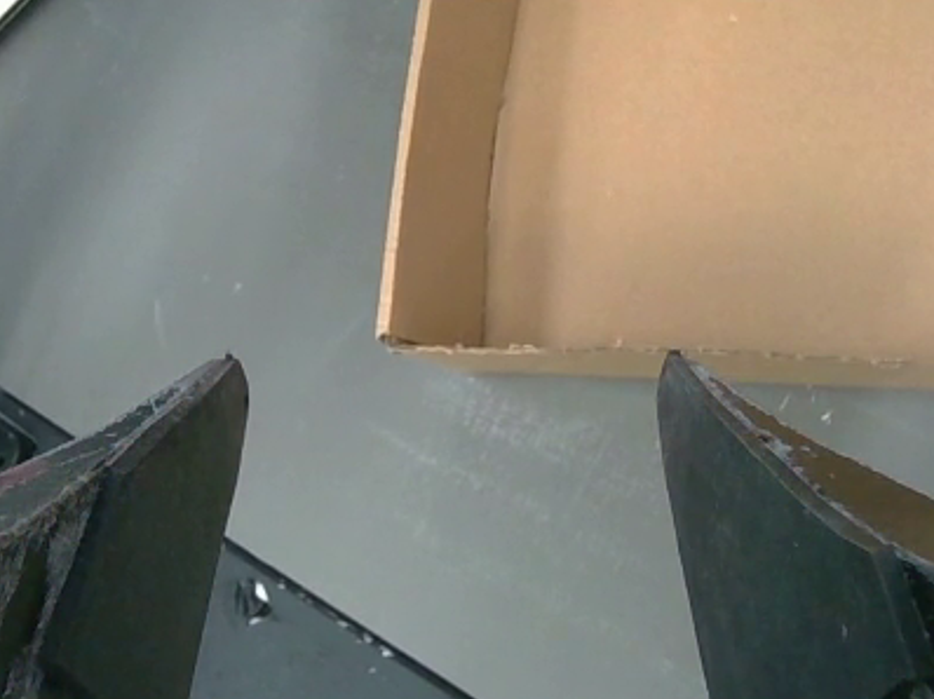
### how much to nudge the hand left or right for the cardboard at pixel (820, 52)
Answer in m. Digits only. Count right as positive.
0.131

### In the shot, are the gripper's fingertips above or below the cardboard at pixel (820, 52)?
below

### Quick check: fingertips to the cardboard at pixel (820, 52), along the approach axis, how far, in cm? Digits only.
19.2

